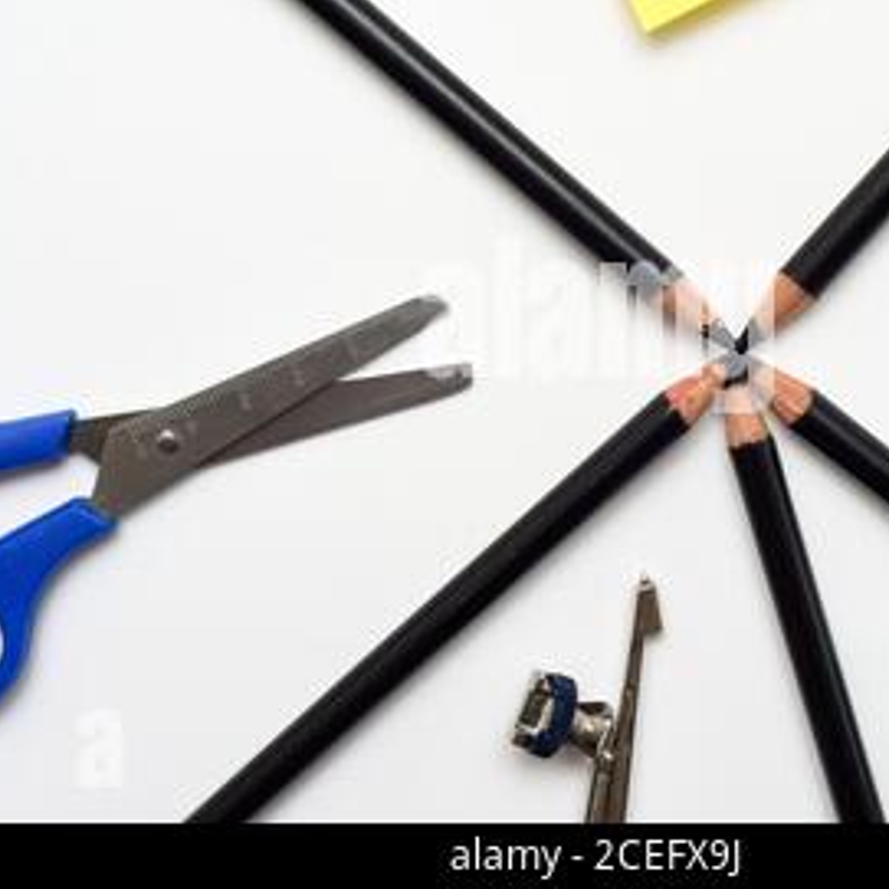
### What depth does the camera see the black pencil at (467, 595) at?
Its depth is about 391 millimetres.

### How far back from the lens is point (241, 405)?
I'd say 395 millimetres.

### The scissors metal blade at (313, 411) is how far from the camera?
397 millimetres.

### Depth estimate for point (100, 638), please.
It's roughly 402 millimetres from the lens.

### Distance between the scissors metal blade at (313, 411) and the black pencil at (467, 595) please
I'd say 40 millimetres.

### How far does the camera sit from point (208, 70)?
It's 403 millimetres away.

